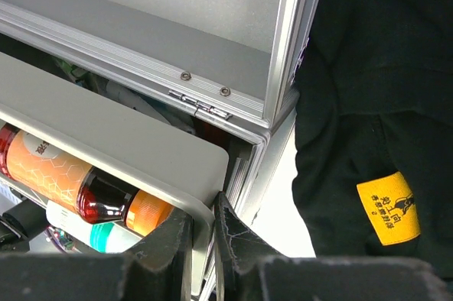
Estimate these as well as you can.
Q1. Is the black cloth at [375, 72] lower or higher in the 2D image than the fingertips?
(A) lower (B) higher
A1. B

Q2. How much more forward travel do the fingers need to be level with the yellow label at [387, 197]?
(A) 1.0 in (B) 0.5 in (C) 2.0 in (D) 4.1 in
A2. A

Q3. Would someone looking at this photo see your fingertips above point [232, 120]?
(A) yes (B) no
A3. B

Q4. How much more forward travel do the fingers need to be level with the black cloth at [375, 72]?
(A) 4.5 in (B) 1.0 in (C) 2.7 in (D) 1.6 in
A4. C

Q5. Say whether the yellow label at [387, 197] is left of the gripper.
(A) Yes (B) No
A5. B

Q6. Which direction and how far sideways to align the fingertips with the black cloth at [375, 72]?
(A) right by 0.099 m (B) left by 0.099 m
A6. A

